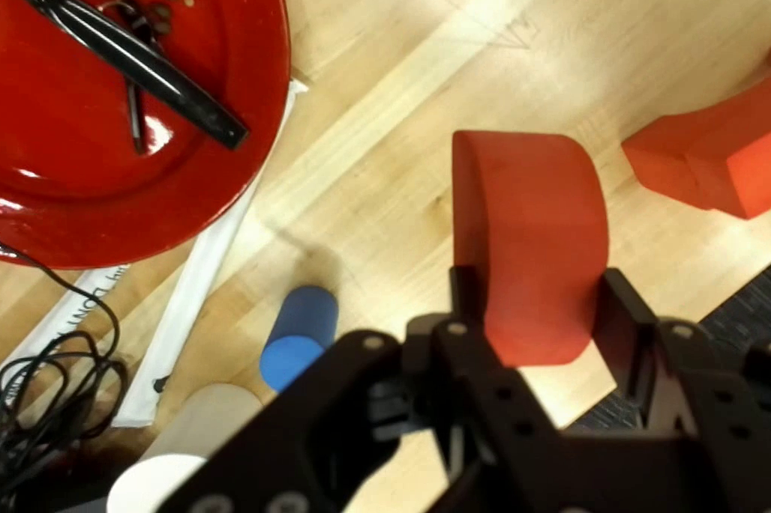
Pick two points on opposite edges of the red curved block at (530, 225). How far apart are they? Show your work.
Physical span ~ 7.5 cm
Edge pixels: (529, 133), (533, 366)
Span in pixels = sqrt((533 - 529)**2 + (366 - 133)**2) = 233 px
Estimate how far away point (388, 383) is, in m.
0.113
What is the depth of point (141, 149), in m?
0.334
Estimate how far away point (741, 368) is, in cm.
12.1
